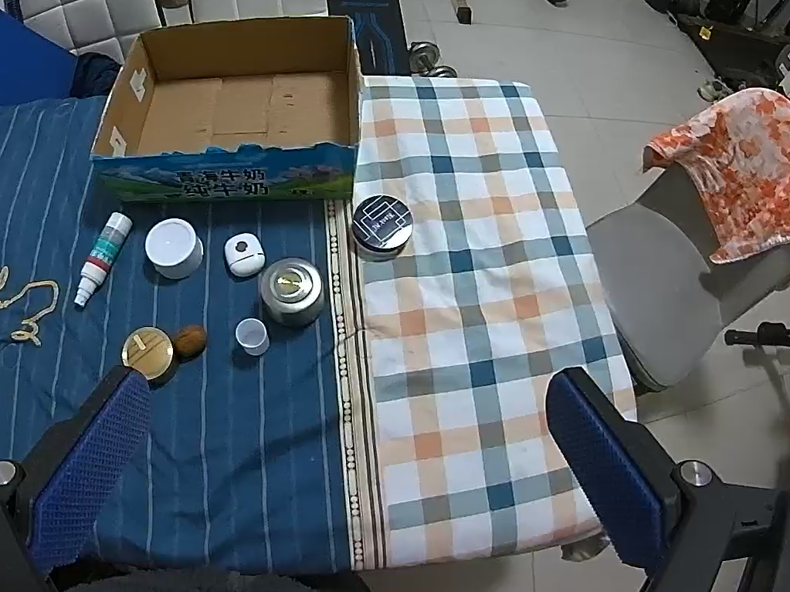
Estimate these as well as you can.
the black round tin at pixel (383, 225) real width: 7.3 cm
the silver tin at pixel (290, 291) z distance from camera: 49.7 cm
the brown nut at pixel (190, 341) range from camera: 48.6 cm
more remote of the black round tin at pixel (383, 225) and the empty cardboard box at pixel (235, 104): the empty cardboard box
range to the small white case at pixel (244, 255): 54.6 cm
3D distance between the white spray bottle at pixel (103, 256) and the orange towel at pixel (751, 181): 116.0 cm
